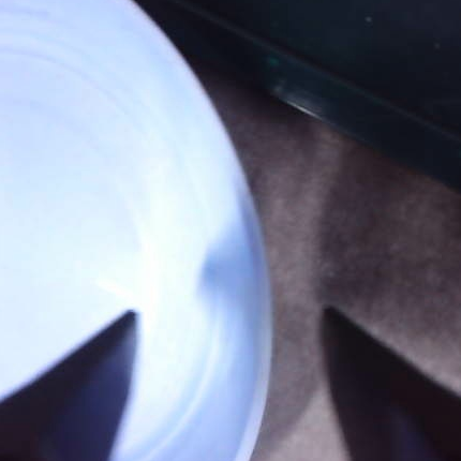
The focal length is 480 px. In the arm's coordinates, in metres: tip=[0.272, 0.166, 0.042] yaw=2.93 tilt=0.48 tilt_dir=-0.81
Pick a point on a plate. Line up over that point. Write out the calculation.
Plate: pixel (62, 188)
Where the gripper would land: (248, 309)
Error right in the image ≈ -0.062 m
Error up in the image ≈ 0.032 m
Image right, in the arm's axes = (cos(yaw), sin(yaw)) = (cos(2.93), sin(2.93)) = (-0.978, 0.210)
Image up, in the arm's axes = (-sin(yaw), cos(yaw)) = (-0.210, -0.978)
Move = error right × image right + error up × image up = -0.062 × (-0.978, 0.210) + 0.032 × (-0.210, -0.978) = (0.054, -0.044) m
New position = tip + move = (0.272, 0.166) + (0.054, -0.044) = (0.326, 0.122) m
Distance to move = √(0.054² + (-0.044)²) = 0.070 m
Lined up before the move (within 0.02 m)? 0.070 ≥ 0.02, so no
